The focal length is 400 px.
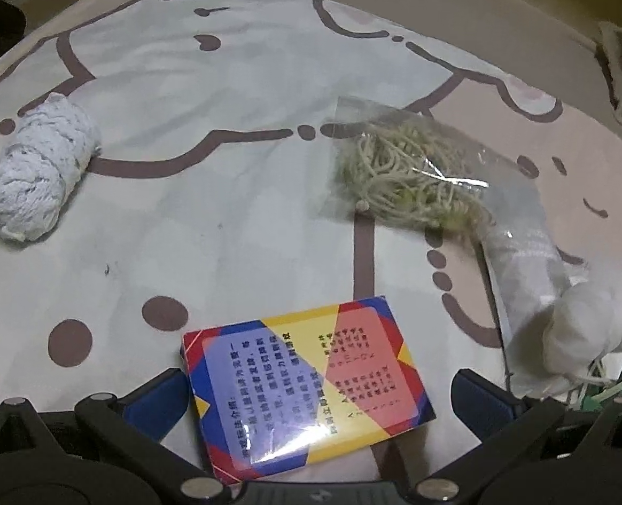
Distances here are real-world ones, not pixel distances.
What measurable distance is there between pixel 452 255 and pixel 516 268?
3.9 centimetres

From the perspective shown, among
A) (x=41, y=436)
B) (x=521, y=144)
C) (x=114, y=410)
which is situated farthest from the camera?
(x=521, y=144)

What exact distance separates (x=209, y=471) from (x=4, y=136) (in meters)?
0.22

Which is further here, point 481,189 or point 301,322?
point 481,189

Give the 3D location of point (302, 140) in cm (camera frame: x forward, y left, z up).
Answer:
(24.2, 0.5, 7.0)

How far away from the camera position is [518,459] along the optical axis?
66mm

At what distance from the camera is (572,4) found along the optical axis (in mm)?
808

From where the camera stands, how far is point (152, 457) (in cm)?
6.8

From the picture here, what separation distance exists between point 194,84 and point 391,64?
7.15 inches

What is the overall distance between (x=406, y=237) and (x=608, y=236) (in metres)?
0.22

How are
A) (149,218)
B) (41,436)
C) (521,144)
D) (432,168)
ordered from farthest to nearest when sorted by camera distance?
(521,144)
(432,168)
(149,218)
(41,436)

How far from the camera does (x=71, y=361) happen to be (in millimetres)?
136

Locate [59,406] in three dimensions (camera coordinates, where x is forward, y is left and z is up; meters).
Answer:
(0.124, 0.098, -0.057)

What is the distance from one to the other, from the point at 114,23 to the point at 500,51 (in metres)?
0.51

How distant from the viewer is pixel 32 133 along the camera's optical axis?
151 mm

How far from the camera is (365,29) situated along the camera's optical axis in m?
0.36

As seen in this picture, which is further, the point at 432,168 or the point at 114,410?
the point at 432,168

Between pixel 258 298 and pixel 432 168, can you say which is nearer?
pixel 258 298

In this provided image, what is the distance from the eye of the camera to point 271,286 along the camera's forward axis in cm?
18.2

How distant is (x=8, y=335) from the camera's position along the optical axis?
13.2 centimetres

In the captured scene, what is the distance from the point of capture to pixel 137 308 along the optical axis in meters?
0.16

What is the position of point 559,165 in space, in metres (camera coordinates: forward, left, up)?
(0.317, -0.232, 0.086)
